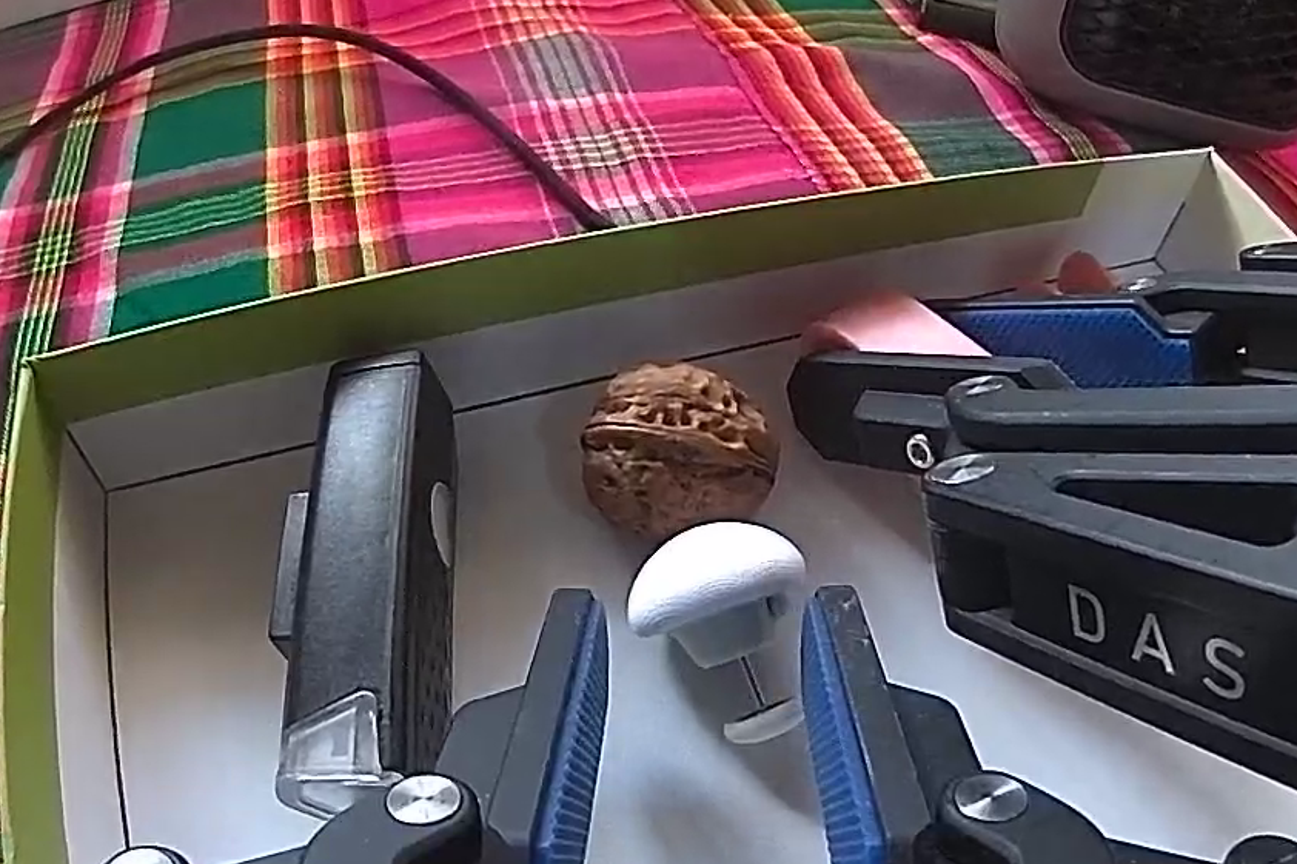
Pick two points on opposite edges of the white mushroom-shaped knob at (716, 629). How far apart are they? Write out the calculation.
Physical size: about 2.0 cm
Edges: (630, 624), (772, 633)
Size in the image = sqrt((772 - 630)^2 + (633 - 624)^2) = 142 px
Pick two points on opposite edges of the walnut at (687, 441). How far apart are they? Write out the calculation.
Physical size: about 2.9 cm
Edges: (585, 470), (767, 420)
Size in the image = sqrt((767 - 585)^2 + (470 - 420)^2) = 189 px
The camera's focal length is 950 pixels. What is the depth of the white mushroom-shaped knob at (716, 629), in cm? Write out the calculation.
Depth = focal length * physical size / size in the image = 950 * 2.0 / 142 = 13.4 cm
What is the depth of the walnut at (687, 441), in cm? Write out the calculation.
Depth = focal length * physical size / size in the image = 950 * 2.9 / 189 = 14.6 cm
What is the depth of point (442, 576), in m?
0.129
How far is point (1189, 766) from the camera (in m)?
0.134
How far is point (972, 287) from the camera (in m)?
0.191
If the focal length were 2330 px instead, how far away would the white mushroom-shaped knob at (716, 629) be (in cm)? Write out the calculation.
Depth = focal length * physical size / size in the image = 2330 * 2.0 / 142 = 32.8 cm
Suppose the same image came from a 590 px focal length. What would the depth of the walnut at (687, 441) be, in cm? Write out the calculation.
Depth = focal length * physical size / size in the image = 590 * 2.9 / 189 = 9.1 cm
